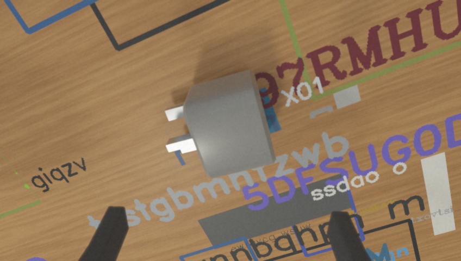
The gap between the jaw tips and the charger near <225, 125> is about 4.9 centimetres.
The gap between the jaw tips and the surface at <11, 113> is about 15.9 centimetres.
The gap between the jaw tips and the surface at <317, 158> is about 10.6 centimetres.
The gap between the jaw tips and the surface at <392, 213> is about 16.1 centimetres.
